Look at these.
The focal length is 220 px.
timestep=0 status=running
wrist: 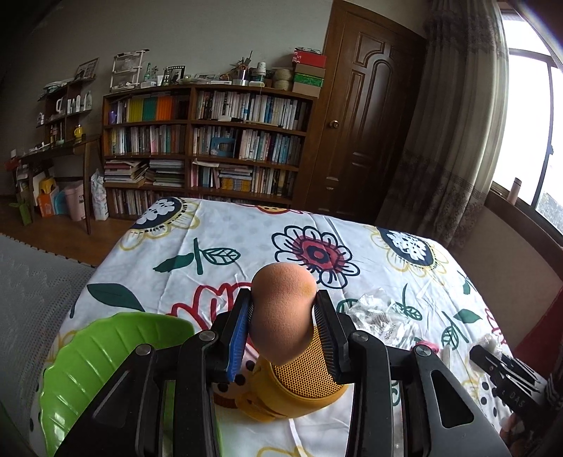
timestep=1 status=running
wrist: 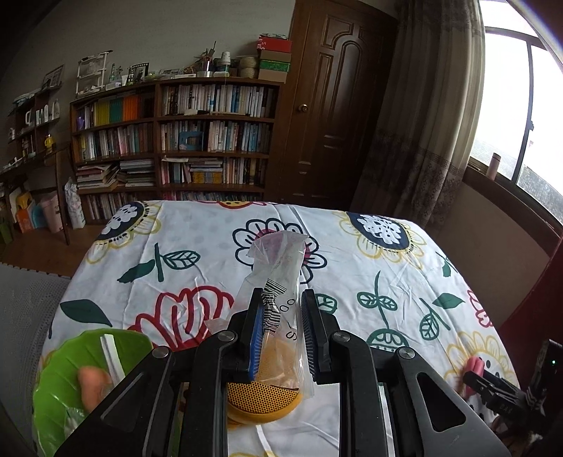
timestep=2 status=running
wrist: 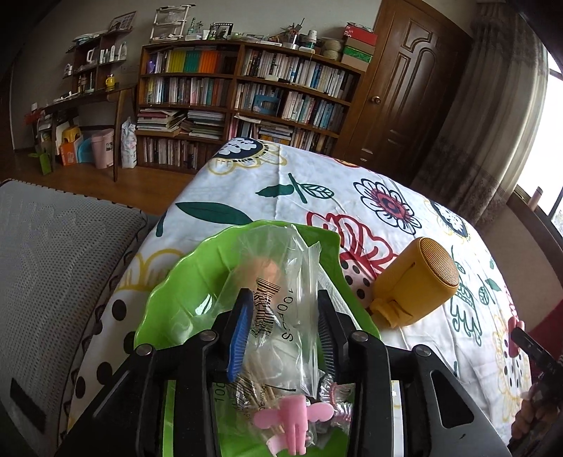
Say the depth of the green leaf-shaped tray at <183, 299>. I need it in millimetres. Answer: 145
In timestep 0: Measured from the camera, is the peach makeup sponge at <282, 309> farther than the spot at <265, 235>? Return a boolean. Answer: false
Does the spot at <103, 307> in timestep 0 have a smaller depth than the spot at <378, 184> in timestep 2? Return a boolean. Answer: true
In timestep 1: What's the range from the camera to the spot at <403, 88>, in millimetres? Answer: 1095
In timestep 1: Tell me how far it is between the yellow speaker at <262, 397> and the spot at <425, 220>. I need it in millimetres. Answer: 1386
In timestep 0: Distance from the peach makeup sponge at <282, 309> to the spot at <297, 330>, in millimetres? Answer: 12
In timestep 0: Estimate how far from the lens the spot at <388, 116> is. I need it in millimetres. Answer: 1433
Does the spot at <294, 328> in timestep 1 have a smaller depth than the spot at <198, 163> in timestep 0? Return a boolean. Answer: true
